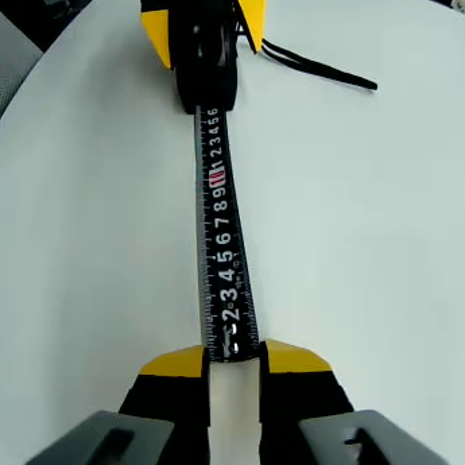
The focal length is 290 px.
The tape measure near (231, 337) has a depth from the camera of 12 centimetres.
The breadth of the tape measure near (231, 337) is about 2 centimetres.
